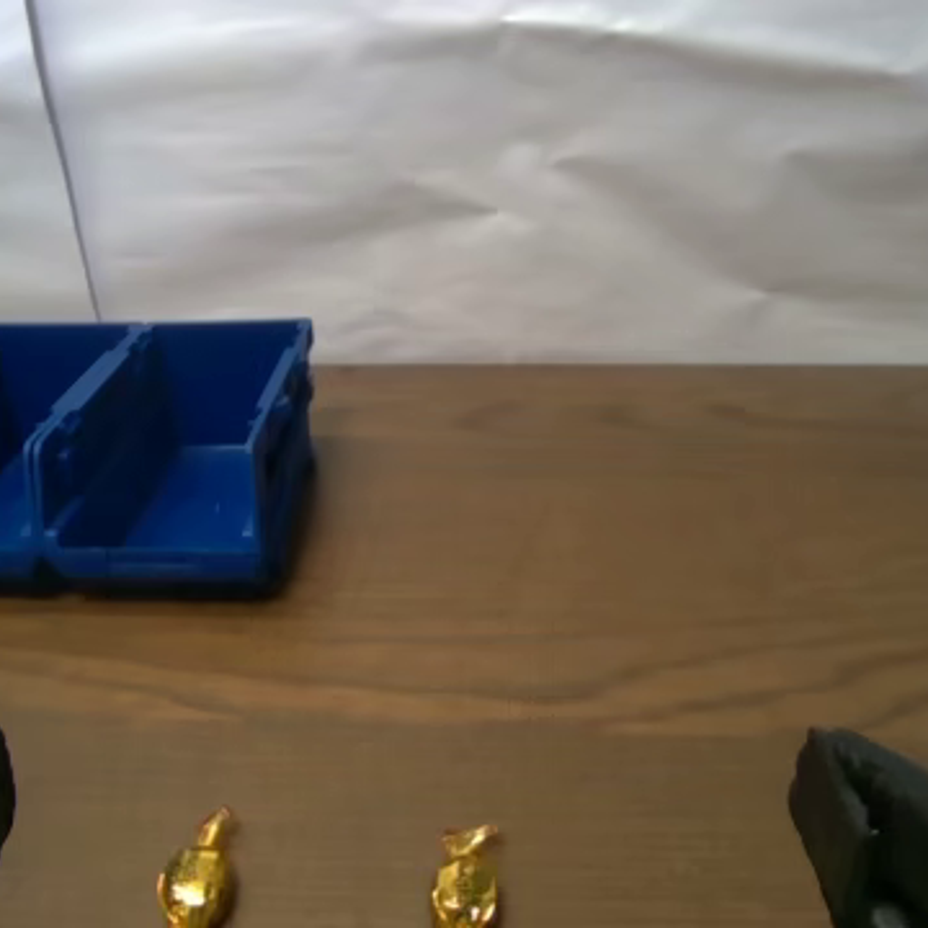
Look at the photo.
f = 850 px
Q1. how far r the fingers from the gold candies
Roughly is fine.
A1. 199 millimetres

